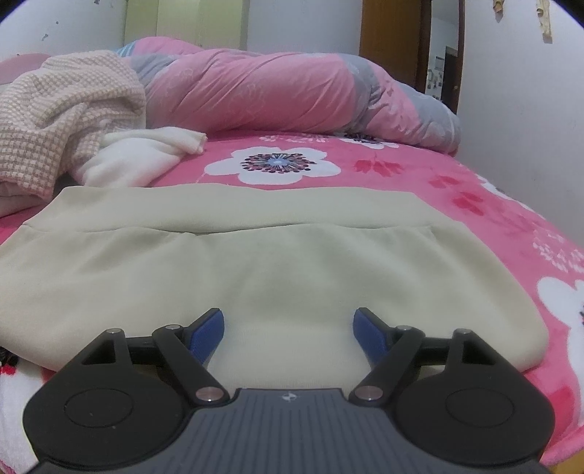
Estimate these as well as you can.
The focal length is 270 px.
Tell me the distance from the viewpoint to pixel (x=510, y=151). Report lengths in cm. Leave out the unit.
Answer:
107.3
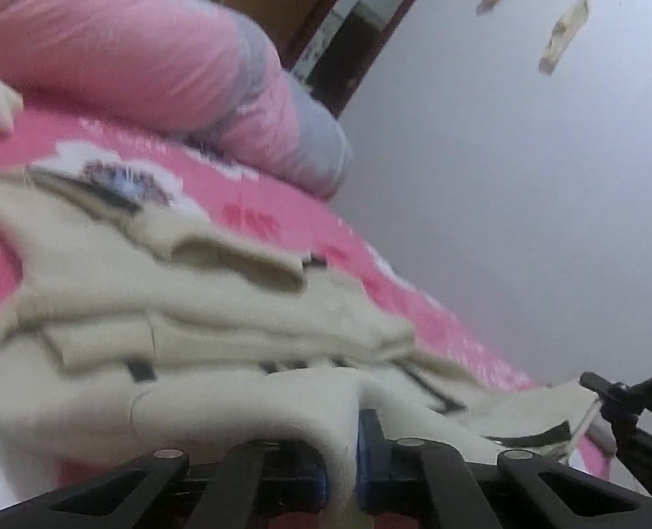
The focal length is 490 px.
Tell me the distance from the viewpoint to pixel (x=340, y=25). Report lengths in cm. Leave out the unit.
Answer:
285.5
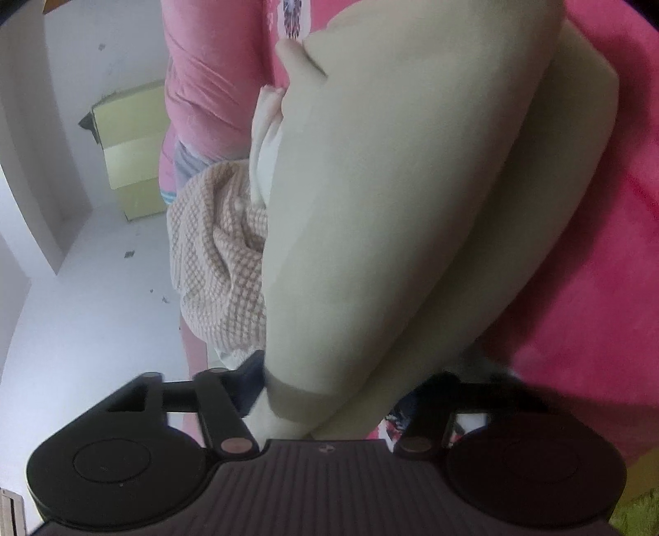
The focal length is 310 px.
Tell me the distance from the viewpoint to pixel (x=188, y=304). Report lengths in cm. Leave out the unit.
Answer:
53.4
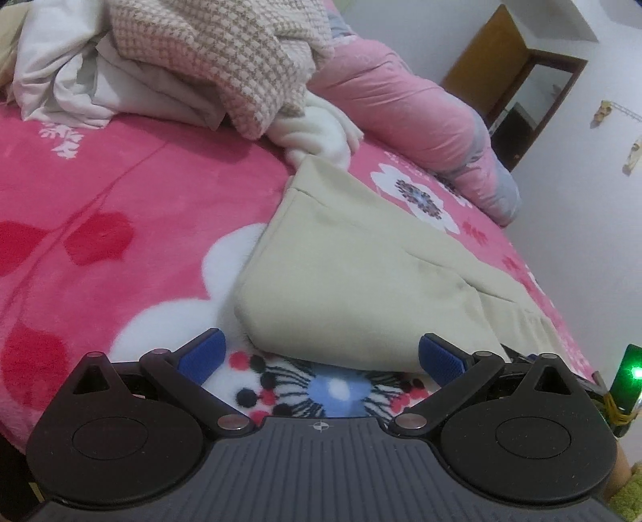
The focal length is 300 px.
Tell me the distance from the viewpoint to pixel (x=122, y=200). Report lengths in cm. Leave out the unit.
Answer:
17.4
